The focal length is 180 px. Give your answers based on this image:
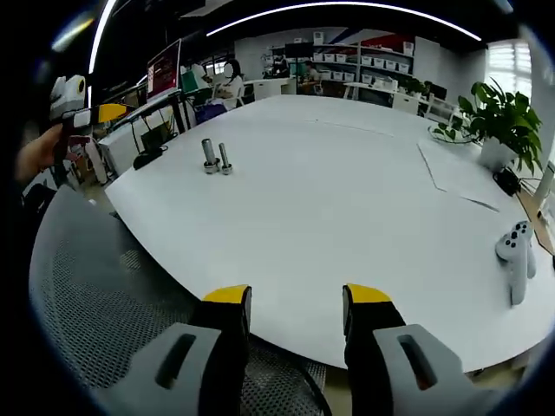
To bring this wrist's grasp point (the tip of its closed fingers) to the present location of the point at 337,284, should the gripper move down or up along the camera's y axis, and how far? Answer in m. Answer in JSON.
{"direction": "down", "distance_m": 0.023}

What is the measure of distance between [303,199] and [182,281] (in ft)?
0.641

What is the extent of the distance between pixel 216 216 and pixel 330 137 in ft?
1.139

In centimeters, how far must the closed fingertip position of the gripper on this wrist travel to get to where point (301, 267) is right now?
5.8

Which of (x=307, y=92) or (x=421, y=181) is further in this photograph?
(x=307, y=92)

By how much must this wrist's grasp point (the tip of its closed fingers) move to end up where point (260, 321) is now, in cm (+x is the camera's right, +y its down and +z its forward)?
(-3.8, 5.0, 1.4)

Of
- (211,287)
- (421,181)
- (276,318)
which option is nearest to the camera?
(276,318)

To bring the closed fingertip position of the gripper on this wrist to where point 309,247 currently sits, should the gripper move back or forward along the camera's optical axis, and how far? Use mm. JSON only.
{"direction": "forward", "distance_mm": 76}

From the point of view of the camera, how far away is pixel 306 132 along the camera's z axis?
1.568 ft

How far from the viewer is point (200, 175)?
336mm

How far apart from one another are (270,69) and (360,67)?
2.440 meters

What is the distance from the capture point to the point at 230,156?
389 millimetres

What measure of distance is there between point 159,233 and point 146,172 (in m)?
0.296

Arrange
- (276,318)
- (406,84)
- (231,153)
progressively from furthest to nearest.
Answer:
(406,84), (231,153), (276,318)

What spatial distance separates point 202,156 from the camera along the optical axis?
405 millimetres

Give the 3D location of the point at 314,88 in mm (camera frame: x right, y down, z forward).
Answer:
(616, -2963, 3895)

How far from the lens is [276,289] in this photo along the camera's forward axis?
16.6 centimetres

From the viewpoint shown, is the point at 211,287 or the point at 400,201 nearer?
the point at 211,287

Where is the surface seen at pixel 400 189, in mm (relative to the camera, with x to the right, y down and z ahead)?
(191, -30, 276)

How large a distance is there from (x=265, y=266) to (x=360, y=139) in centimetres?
40.8

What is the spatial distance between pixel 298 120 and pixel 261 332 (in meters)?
0.588

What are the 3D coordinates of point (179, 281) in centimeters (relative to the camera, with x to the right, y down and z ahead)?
(-12.6, 8.6, 17.0)

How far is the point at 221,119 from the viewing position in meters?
0.680

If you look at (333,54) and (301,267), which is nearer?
(301,267)

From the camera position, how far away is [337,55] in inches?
146.75

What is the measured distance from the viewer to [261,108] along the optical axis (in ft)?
2.483

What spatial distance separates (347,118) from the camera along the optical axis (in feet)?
1.961
